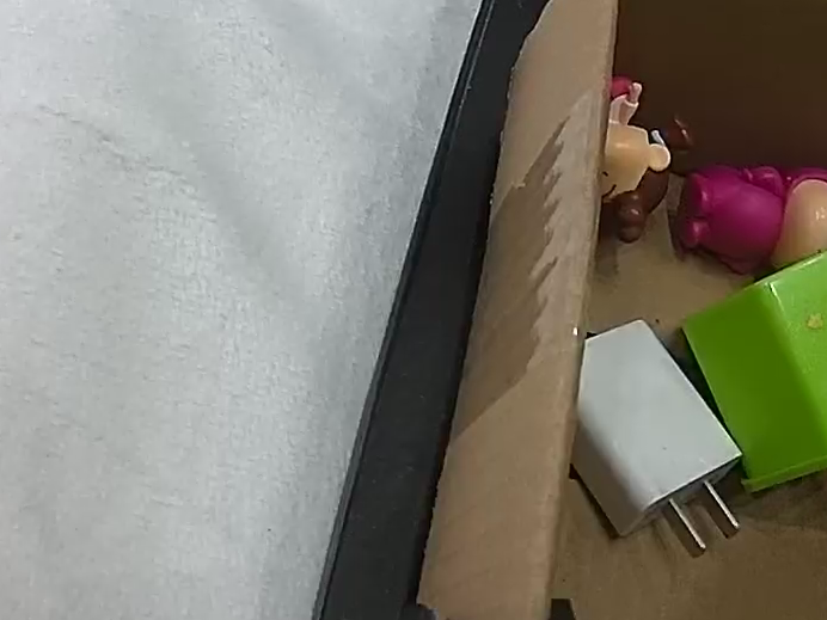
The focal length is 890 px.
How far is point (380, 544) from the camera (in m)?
0.207
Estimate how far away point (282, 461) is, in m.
0.209
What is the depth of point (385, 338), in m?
0.210
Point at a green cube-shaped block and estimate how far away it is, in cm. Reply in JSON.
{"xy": [802, 368], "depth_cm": 20.1}
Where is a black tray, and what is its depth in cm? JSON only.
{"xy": [402, 332], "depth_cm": 22.6}
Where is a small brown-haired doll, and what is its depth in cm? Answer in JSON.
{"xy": [635, 165], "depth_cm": 22.4}
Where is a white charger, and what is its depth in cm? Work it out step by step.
Location: (647, 422)
Opposite edges: (584, 488), (706, 402)
Span in pixels = √((706 - 584)² + (488 - 402)²) = 149 px
Actual span ≈ 3.6 cm
Depth = focal length · actual span / span in pixels = 890 · 3.6 / 149 = 21.5 cm
